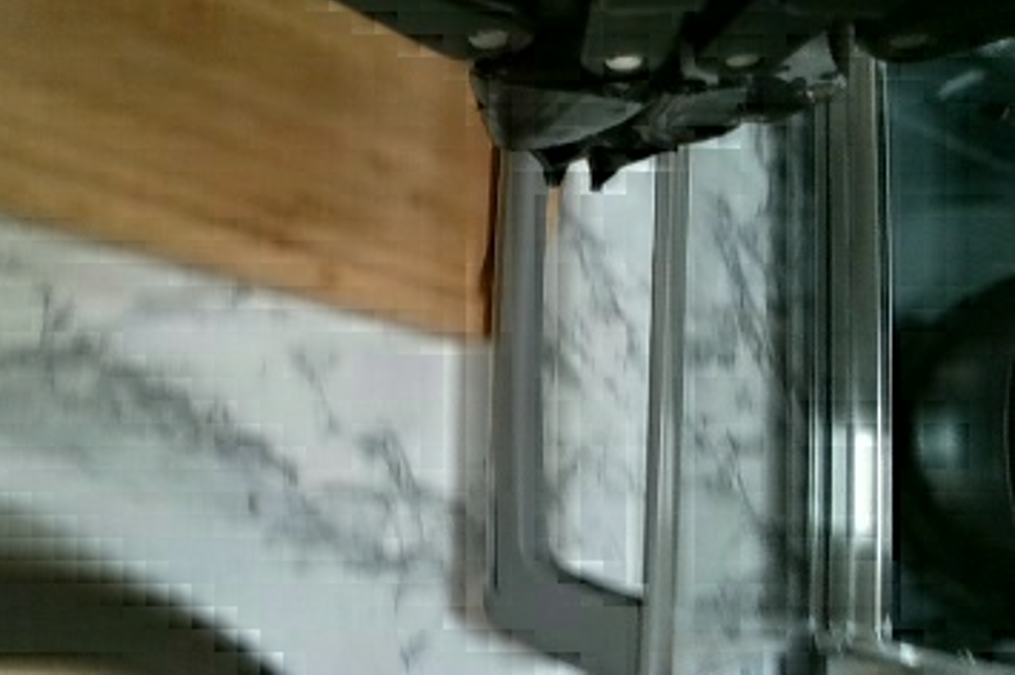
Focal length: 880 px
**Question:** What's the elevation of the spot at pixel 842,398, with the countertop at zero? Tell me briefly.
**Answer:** It's 0.025 m up.

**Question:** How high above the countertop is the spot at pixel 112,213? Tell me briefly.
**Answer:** It's 0.015 m up.

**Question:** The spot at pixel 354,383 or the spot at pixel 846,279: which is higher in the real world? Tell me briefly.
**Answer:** It's the spot at pixel 846,279.

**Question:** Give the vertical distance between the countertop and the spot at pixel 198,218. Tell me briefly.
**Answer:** Its height is 0.016 m.

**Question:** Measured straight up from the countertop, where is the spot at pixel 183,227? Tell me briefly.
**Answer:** Its height is 0.016 m.

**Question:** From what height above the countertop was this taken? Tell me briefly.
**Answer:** It's 0.268 m up.

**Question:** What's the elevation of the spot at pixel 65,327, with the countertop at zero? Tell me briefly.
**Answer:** It's 0.000 m up.

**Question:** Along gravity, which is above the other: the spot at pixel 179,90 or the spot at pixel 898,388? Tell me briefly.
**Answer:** The spot at pixel 898,388 is higher.

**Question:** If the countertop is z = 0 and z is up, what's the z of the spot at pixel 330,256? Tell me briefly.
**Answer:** Its height is 0.016 m.

